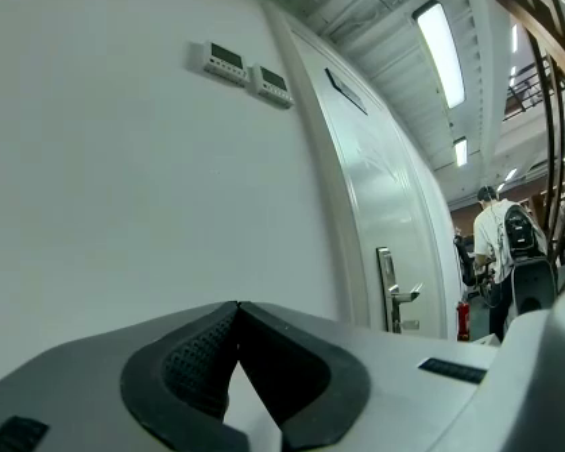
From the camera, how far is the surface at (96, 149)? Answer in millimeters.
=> 134 millimeters
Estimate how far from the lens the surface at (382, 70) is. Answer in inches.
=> 64.0 inches
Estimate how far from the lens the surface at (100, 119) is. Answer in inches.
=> 5.4 inches
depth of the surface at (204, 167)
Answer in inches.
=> 8.6 inches
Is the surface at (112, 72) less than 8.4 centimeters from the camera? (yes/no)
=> no
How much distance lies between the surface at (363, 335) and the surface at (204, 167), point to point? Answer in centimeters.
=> 21.8 centimeters
